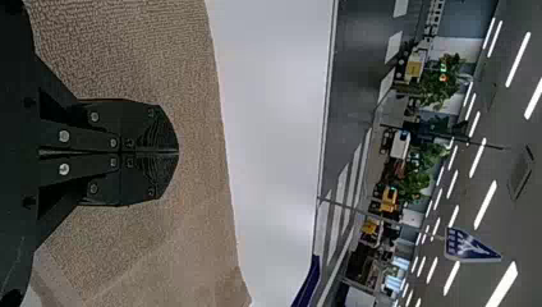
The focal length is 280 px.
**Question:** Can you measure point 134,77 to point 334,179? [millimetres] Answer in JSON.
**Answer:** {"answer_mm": 4217}

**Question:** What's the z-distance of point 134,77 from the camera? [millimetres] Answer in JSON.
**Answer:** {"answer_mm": 197}

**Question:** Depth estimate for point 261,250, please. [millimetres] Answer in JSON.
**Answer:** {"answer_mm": 483}

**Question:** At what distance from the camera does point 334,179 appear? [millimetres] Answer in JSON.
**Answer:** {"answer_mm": 4250}

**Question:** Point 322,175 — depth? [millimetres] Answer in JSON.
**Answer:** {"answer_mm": 3680}

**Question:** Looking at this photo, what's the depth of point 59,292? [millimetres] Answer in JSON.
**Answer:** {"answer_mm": 186}

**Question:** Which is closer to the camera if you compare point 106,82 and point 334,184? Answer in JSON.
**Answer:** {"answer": "point 106,82"}

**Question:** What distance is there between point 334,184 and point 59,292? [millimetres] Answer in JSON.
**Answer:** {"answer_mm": 4303}

